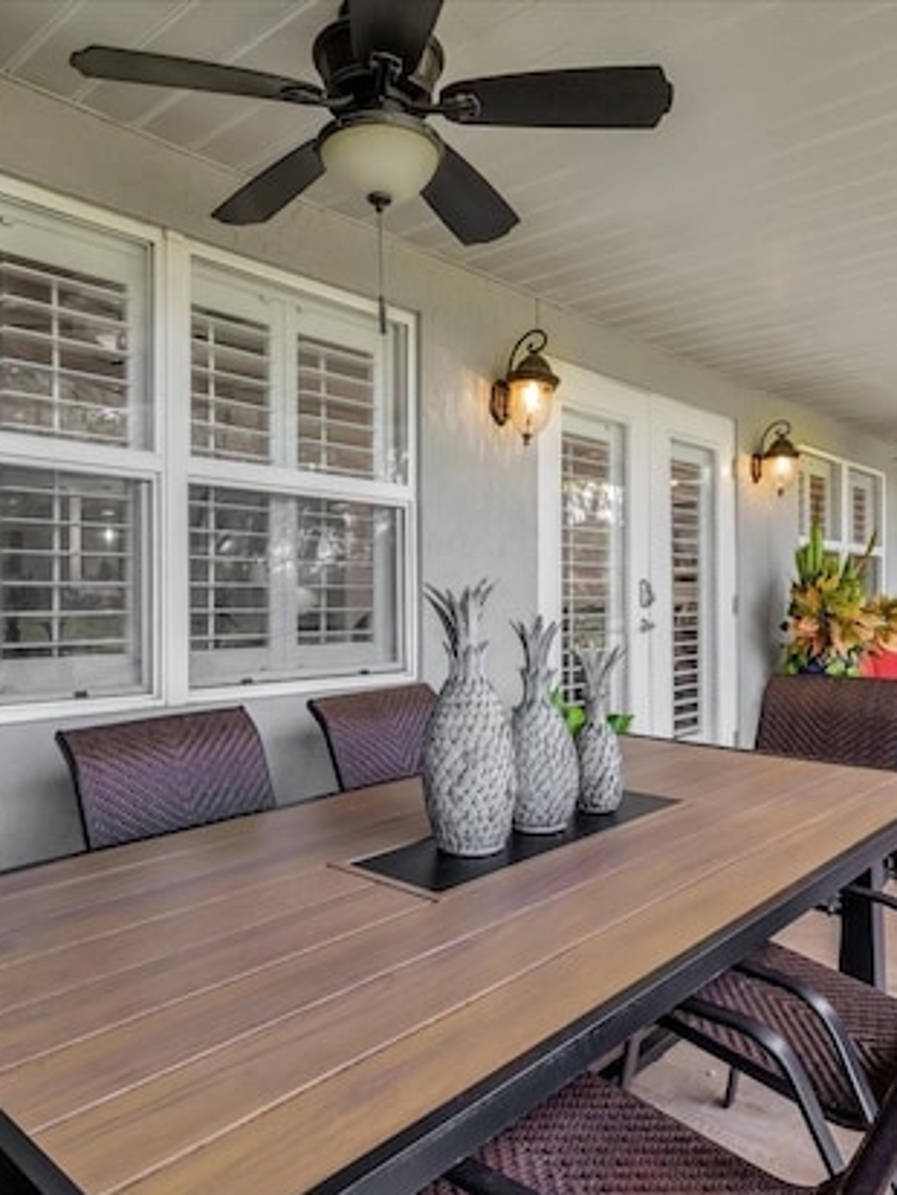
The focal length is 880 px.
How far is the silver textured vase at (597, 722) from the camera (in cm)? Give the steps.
Edges: (597, 649), (599, 815)
Physical size ≈ 36.5 cm
Size in pixels = √((599 − 597)² + (815 − 649)²) = 166 px
Distance = focal length × physical size / size in pixels = 880 × 36.5 / 166 = 193.5 cm
